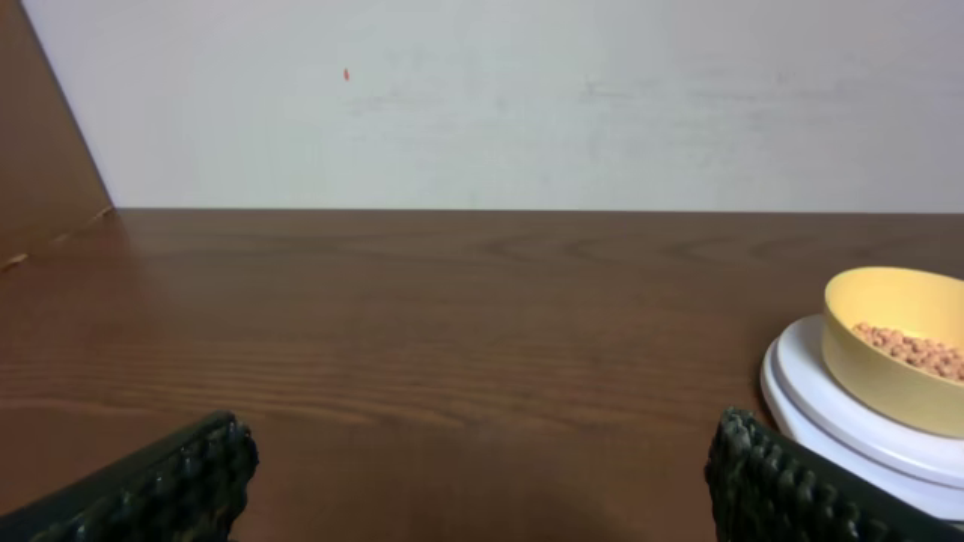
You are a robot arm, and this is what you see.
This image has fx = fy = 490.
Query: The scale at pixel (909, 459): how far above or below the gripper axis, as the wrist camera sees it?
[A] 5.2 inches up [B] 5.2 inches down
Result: B
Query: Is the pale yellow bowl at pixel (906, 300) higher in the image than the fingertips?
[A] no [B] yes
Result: B
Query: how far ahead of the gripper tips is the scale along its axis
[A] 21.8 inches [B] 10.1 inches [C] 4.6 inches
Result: C
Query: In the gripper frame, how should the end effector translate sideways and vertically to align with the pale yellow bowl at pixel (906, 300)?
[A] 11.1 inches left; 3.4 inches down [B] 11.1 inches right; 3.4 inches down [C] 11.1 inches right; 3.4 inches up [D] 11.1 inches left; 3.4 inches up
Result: B
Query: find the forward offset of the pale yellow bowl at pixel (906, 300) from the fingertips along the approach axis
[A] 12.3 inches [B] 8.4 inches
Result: B
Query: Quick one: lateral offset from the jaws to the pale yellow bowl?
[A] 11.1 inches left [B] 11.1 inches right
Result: B
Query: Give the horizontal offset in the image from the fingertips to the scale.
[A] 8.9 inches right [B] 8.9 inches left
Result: A
